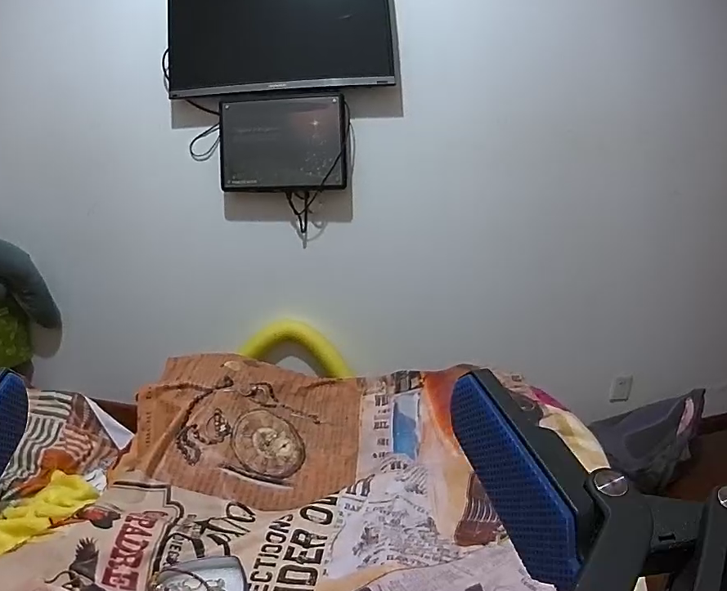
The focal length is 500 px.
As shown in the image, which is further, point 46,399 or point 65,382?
point 65,382

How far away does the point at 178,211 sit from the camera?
158.9cm

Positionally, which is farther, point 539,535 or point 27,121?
point 27,121

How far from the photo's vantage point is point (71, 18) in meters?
1.435

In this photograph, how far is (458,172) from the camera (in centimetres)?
154.3

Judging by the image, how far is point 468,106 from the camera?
4.915ft

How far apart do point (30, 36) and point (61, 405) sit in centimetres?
144.8

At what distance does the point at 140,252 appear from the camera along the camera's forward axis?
1.622 metres

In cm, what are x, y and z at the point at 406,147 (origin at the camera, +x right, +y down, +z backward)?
(14.6, -45.2, -152.9)

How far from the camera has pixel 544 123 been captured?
59.16 inches

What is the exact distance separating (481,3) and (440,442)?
52.37 inches

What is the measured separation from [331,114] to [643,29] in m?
1.196

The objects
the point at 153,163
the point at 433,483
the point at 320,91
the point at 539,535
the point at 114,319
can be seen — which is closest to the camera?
the point at 539,535

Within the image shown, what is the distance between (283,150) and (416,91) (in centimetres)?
46.3

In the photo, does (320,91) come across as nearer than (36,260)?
Yes

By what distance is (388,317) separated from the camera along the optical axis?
5.412 feet

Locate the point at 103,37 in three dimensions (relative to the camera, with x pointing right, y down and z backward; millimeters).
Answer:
(-895, -926, -1455)

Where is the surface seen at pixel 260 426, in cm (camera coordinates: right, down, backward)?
(-16.6, 22.4, -82.5)

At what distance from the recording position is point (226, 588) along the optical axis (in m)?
0.432

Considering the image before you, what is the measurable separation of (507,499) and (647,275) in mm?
1799

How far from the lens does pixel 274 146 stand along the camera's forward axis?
57.68 inches

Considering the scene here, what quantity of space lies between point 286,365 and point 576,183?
1.136m

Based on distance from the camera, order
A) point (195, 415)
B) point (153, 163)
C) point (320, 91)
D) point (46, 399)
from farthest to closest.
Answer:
point (153, 163) > point (320, 91) > point (46, 399) > point (195, 415)
